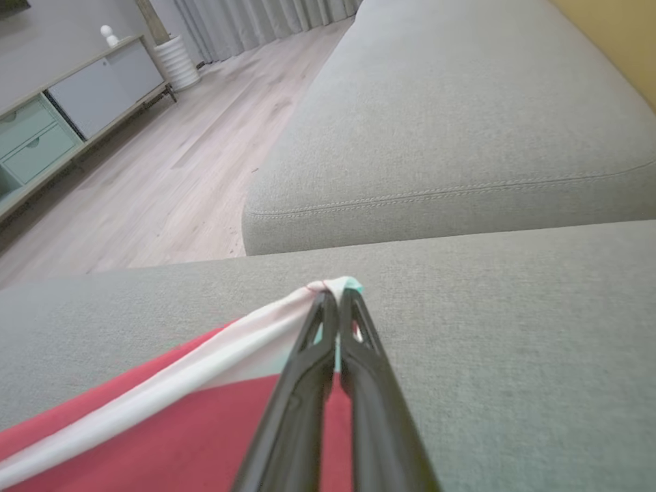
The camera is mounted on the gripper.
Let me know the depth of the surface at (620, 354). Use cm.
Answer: The surface at (620, 354) has a depth from the camera of 16.9 cm.
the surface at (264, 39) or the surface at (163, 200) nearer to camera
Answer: For the surface at (264, 39) versus the surface at (163, 200), closer to the camera is the surface at (163, 200).
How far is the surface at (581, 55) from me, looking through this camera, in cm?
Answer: From the lens, the surface at (581, 55) is about 48.9 cm away.
